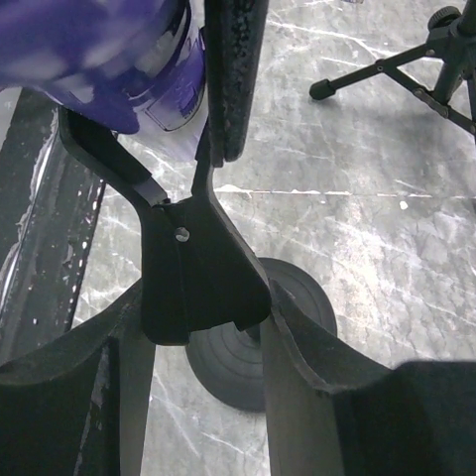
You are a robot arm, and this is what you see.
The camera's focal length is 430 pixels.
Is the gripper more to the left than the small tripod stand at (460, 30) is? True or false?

true

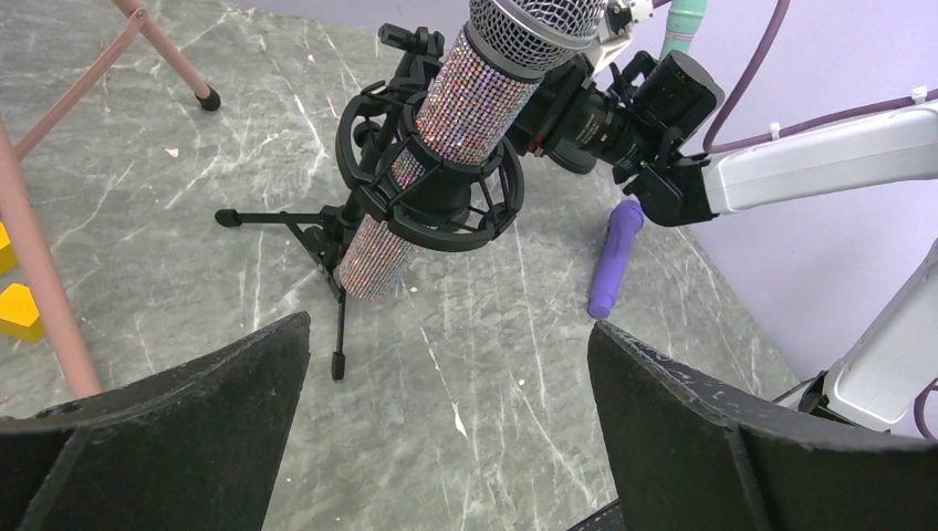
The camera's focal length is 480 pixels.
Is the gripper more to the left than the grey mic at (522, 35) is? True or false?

true

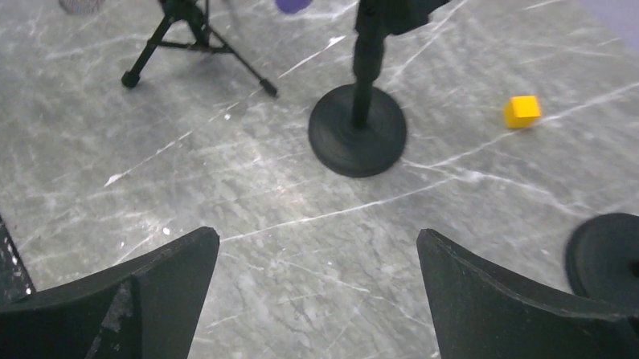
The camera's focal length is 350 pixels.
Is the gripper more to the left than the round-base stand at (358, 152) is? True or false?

true

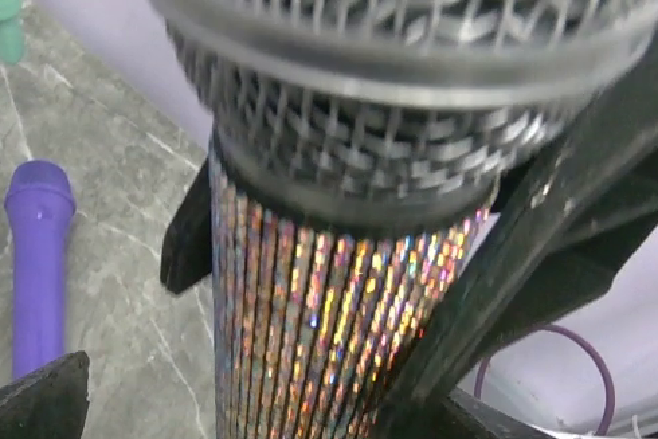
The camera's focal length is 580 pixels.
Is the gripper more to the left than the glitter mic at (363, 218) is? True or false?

true

